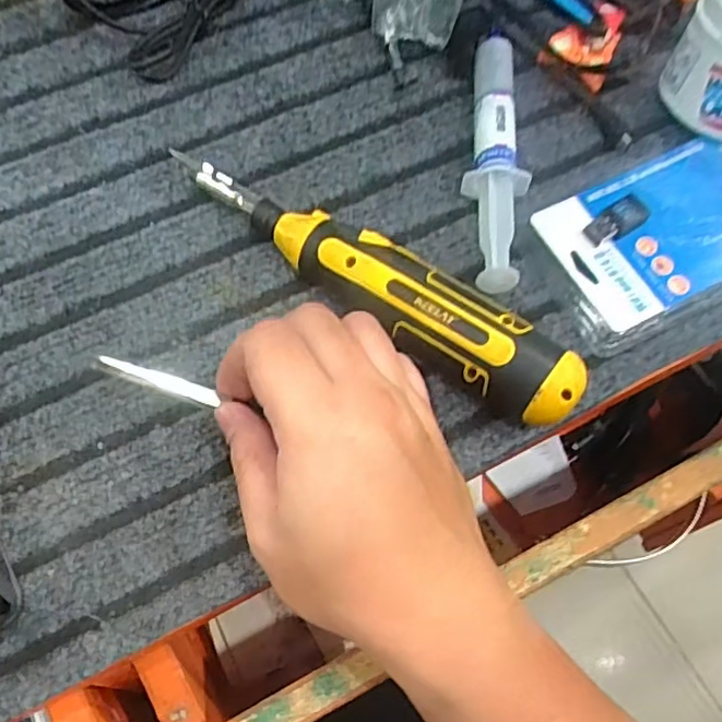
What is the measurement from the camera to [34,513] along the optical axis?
0.899 ft

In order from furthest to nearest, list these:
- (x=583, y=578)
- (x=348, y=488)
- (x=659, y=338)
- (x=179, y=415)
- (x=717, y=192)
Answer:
(x=583, y=578) > (x=717, y=192) > (x=659, y=338) > (x=179, y=415) > (x=348, y=488)

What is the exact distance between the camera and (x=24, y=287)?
1.088ft

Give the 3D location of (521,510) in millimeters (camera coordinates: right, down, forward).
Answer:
(121, 118, 496)

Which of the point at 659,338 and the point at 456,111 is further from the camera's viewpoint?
the point at 456,111

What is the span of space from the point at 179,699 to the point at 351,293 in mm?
204

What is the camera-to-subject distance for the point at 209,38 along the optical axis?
0.427 meters

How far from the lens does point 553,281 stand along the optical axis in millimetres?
362

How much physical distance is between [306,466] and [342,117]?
245 mm

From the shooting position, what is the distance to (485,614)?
0.762ft

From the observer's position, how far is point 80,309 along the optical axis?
33.0cm

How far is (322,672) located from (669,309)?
249 millimetres

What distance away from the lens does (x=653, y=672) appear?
0.971 metres

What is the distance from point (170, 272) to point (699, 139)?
297mm

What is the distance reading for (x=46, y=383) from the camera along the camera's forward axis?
30.7cm

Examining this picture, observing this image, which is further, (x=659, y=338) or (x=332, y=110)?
(x=332, y=110)

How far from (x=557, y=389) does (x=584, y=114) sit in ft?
0.676

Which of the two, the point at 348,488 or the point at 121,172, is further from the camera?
the point at 121,172

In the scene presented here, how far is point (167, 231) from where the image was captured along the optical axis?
0.358 metres

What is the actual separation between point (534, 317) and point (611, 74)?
0.161m

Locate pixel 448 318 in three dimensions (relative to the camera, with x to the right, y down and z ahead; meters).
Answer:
(0.037, -0.015, 0.303)

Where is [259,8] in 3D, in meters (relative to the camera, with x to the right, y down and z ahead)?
(-0.064, -0.202, 0.446)

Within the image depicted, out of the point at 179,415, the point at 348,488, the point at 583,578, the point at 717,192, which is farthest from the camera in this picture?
the point at 583,578
